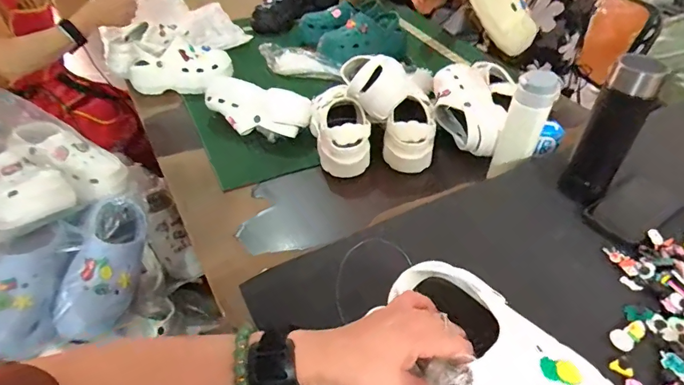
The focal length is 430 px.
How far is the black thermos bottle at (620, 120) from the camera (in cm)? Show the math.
Edge pixels: (649, 56), (576, 201)
Real span ~ 22.2 cm
Apparent span = sqrt((649 - 576)**2 + (201 - 56)**2) = 162 px
Depth = focal length * real span / apparent span = 430 * 22.2 / 162 = 58.9 cm
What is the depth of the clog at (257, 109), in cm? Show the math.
Edge pixels: (204, 97), (309, 122)
Real span ~ 23.6 cm
Apparent span = sqrt((309 - 204)**2 + (122 - 97)**2) = 108 px
Depth = focal length * real span / apparent span = 430 * 23.6 / 108 = 94.0 cm
